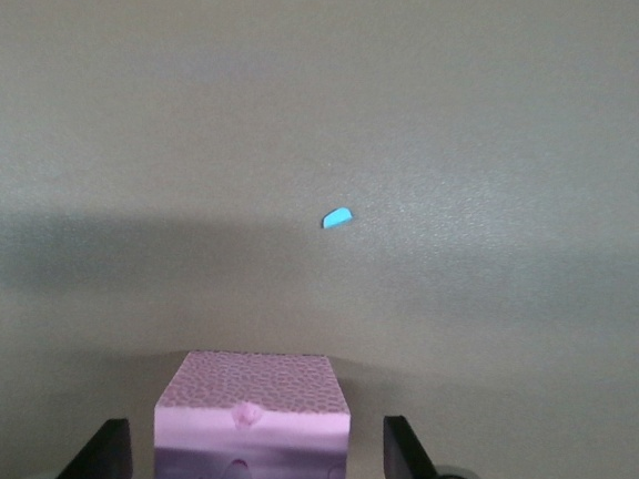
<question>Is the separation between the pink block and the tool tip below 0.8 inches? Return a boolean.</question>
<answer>False</answer>
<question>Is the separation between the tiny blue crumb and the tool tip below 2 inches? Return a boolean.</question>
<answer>False</answer>
